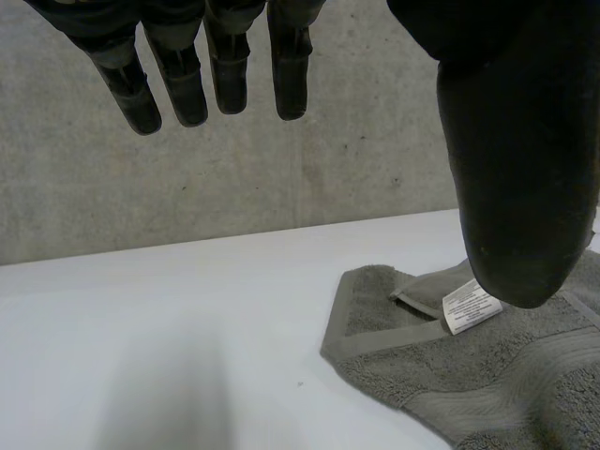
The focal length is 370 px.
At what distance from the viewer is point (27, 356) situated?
35.1 cm

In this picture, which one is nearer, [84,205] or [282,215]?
[84,205]

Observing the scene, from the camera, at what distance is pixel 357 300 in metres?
0.425

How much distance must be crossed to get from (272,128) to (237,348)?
1.420 ft

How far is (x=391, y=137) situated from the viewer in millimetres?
739

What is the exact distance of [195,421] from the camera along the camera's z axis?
26.7 centimetres

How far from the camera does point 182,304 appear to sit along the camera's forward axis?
0.443 m

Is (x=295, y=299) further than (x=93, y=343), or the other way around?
(x=295, y=299)

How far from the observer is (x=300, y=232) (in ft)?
2.330

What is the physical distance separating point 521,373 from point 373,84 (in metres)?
0.578

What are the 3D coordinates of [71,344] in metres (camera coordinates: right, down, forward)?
(-0.231, 0.117, 0.367)

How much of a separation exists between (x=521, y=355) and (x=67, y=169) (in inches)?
26.05

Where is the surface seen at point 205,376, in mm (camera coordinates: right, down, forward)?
(-82, 128, 315)

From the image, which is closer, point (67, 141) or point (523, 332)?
point (523, 332)

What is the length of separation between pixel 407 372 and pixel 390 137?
54.3 centimetres

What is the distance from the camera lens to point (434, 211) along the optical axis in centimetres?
81.6

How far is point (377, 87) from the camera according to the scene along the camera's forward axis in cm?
70.1

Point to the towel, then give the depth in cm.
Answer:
[487, 366], 28.2 cm
